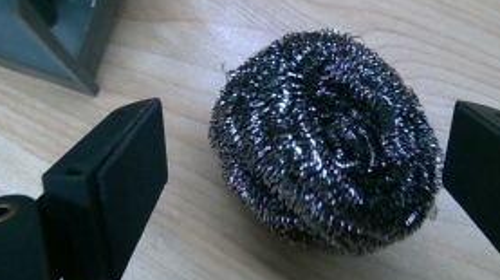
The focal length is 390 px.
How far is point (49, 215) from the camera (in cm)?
6.6
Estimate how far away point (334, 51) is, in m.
0.12
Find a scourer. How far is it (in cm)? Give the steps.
Position in the image: (320, 132)
Opposite edges: (251, 59), (405, 236)
Size in pixels = √((405 - 251)² + (236 - 59)²) = 235 px
True size ≈ 6.8 cm
Distance = focal length · true size / size in pixels = 390 · 6.8 / 235 = 11.3 cm
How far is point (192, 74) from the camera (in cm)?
15.4
